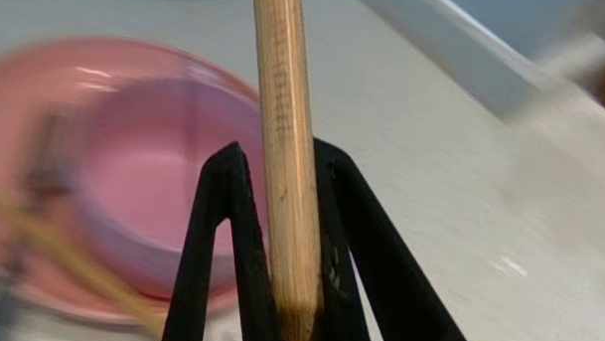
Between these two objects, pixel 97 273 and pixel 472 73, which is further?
pixel 472 73

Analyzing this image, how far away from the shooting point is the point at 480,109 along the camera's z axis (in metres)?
0.51

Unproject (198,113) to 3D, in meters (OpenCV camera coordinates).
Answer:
(-0.057, -0.030, 0.341)

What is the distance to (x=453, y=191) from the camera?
0.43m

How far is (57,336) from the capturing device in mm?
275

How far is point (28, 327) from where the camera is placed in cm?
27.4

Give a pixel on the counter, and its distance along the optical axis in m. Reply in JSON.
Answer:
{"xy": [551, 228], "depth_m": 0.440}

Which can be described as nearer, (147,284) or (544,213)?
(147,284)

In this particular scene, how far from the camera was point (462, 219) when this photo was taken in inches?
16.45

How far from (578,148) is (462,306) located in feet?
0.70

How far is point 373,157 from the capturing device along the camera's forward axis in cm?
43.1

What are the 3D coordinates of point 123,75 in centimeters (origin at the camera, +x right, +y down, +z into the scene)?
(-10.9, -5.7, 38.3)

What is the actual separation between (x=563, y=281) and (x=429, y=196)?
0.309 ft

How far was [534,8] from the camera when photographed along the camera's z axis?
1.560 ft

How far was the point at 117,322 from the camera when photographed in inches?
11.20

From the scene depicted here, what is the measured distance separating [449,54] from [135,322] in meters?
0.34

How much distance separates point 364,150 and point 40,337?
23.9cm

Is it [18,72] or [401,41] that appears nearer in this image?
[18,72]
